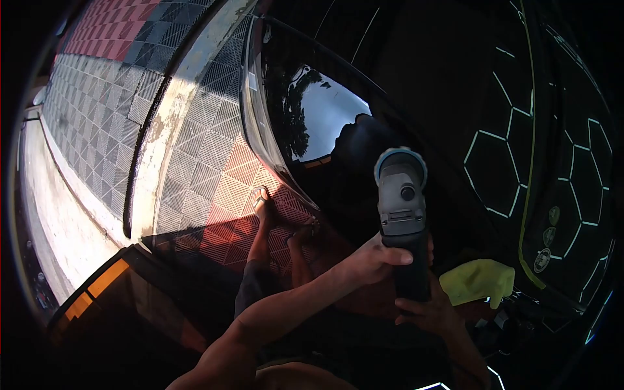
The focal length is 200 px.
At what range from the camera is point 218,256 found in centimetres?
118.6

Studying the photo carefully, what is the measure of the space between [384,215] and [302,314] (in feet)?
0.696

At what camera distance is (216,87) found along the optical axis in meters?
0.959

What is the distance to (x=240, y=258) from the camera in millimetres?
1190

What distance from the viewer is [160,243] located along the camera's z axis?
1.143 meters

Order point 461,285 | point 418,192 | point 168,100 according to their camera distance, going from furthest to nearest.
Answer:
point 168,100, point 461,285, point 418,192

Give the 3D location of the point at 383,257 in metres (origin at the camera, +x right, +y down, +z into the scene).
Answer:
(0.080, 0.082, 0.243)

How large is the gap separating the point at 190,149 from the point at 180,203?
14.52 inches

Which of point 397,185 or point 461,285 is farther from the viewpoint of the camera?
point 461,285

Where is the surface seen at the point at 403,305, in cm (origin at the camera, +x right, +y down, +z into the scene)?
(13.0, 17.6, 26.1)

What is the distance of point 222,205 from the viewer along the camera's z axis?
111.0 centimetres

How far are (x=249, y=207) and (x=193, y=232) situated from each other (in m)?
0.483

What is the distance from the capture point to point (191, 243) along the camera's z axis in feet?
3.795

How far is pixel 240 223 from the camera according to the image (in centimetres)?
114.0

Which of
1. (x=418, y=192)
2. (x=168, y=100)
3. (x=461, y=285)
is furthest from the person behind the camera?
(x=168, y=100)

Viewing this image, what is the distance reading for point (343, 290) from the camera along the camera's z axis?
298mm

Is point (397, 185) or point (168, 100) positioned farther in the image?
point (168, 100)

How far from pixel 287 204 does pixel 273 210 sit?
0.083 m

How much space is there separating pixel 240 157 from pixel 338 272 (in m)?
0.947

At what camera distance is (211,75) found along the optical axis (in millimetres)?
929

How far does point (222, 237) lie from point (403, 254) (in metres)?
1.208

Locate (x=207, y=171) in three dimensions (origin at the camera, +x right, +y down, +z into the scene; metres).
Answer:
(-0.684, -0.132, 1.055)
